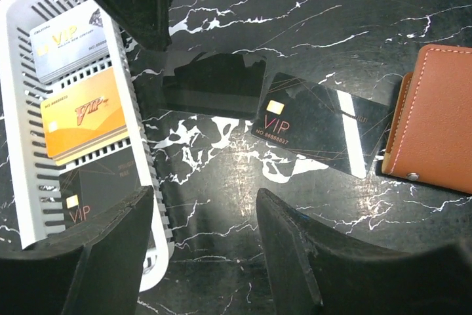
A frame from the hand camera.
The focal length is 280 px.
Input: To centre the white basket at 21,14, which direction would be counterproductive to pan, right or left?
(a) right
(b) left
Output: a
Input: In the camera view, is neither 'the gripper is left of the dark card at 320,121' nor 'the dark card at 320,121 is right of the gripper' false?
(a) no
(b) yes
Output: b
